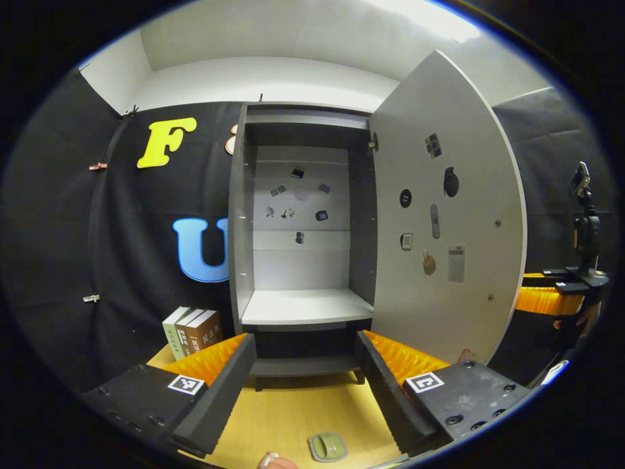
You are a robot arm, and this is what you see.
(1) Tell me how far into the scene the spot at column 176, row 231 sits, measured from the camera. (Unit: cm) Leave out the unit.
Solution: 76.2
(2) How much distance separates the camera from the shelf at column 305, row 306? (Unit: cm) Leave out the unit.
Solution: 56.0
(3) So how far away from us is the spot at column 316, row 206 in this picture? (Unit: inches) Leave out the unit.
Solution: 30.5
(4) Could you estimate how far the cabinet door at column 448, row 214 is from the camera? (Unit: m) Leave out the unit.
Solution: 0.268
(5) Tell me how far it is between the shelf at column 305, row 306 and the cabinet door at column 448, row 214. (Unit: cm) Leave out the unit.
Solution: 45.6
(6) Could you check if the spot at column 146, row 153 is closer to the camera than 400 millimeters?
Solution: nope
